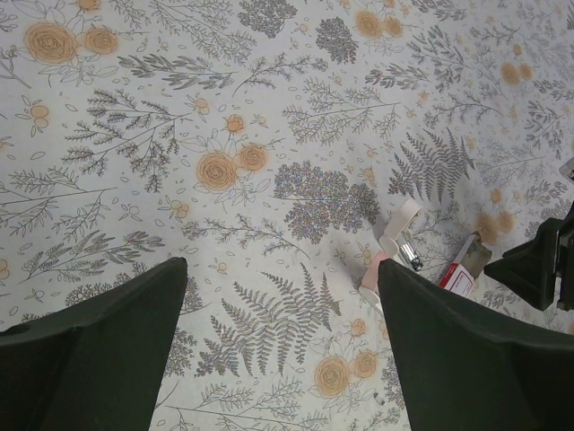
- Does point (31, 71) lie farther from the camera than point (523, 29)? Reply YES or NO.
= NO
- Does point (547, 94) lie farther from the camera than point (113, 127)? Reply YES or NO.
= YES
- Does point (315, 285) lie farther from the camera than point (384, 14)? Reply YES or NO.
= NO
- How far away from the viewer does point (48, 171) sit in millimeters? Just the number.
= 291
